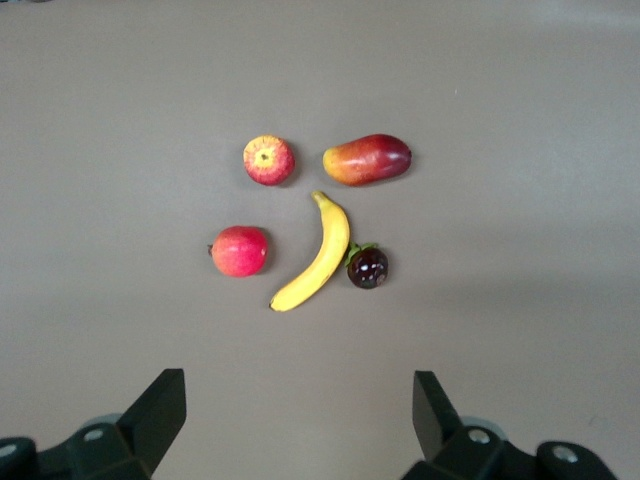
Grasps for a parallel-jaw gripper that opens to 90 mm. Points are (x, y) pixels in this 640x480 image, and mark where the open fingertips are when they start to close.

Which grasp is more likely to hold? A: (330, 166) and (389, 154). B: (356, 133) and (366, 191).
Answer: B

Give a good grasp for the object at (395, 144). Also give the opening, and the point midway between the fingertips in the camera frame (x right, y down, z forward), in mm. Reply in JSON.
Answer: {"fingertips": [[361, 131], [373, 189]], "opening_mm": 83, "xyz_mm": [62, -118, 550]}

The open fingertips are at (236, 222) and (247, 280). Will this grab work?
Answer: Yes

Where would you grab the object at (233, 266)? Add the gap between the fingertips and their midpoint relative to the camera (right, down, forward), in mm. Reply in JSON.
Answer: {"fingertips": [[229, 222], [252, 279]], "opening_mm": 90, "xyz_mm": [-120, 10, 571]}

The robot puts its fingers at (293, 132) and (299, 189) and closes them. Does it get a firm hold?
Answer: No

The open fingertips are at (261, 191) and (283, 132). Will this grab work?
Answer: Yes

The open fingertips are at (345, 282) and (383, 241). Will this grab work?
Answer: Yes

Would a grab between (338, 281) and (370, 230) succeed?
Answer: No

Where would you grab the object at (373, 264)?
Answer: [[338, 263], [394, 266]]

